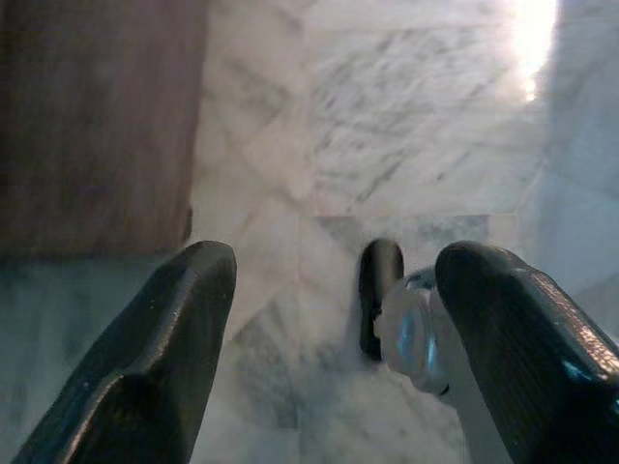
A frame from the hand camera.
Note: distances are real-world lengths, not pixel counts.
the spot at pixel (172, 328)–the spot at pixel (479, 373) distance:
6 centimeters
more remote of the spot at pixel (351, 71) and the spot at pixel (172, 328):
the spot at pixel (351, 71)
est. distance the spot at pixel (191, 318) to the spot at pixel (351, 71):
67 centimeters
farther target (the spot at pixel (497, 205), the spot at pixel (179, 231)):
the spot at pixel (497, 205)
